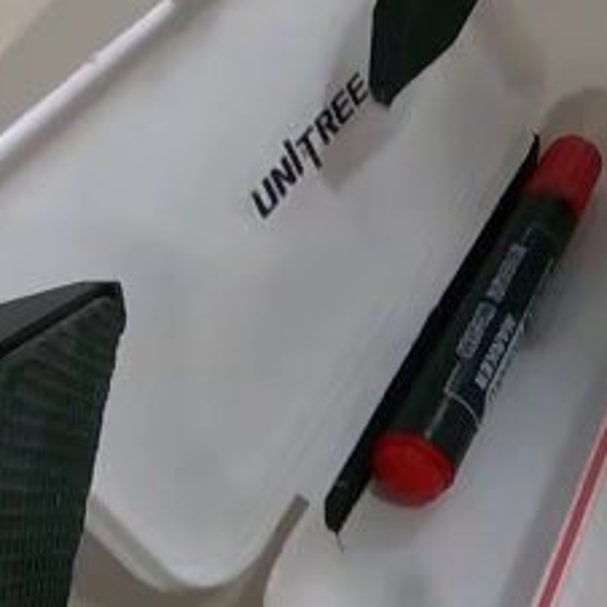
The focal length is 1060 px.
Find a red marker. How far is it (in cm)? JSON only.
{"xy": [420, 452], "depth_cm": 22.3}
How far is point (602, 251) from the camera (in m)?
0.28
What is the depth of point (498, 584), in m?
0.22
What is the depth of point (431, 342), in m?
0.25
